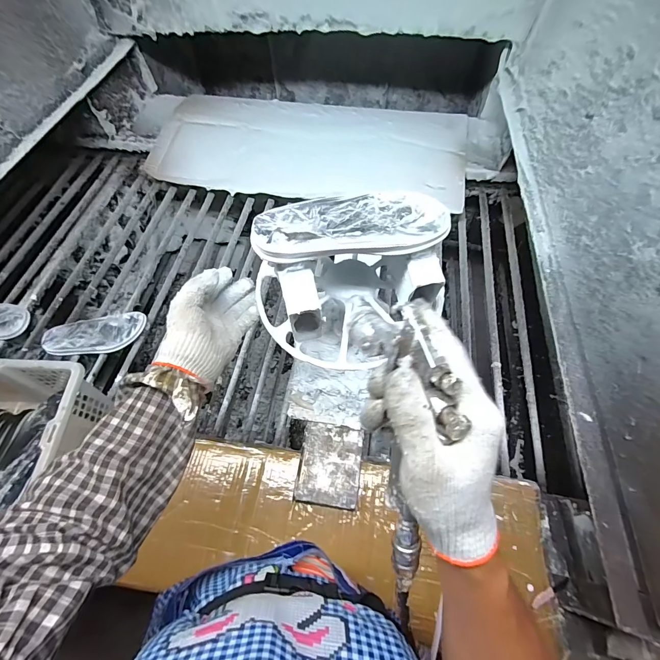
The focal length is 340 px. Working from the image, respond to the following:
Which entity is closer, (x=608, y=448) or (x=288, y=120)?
(x=608, y=448)

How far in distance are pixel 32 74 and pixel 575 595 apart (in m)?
1.624

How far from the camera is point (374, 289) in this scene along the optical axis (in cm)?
50.6

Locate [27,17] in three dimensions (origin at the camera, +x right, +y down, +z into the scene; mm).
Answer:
(-758, -784, 842)

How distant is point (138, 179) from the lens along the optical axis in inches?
45.27

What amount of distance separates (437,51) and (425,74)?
0.088m

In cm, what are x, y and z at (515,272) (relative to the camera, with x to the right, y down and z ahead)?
(48.4, -15.0, 87.6)

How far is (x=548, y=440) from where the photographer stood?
811 mm

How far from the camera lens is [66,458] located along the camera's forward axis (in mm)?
329

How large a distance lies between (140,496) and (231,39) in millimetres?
1784

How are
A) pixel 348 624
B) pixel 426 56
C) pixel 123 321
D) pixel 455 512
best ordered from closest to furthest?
pixel 455 512
pixel 348 624
pixel 123 321
pixel 426 56

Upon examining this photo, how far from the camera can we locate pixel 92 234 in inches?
40.97

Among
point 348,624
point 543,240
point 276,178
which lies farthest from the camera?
point 276,178

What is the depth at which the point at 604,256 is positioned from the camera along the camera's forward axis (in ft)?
1.767

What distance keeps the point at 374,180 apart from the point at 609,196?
2.103ft

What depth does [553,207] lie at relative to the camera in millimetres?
698

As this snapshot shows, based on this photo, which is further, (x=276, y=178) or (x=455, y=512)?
(x=276, y=178)

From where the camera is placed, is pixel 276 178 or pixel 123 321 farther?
pixel 276 178

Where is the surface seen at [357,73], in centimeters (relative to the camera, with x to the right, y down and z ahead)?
(12.3, -113.7, 148.9)

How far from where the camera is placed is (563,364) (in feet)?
1.860

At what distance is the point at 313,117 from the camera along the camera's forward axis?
1128 millimetres

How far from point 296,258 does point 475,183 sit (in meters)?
0.933

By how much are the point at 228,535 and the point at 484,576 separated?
0.476m
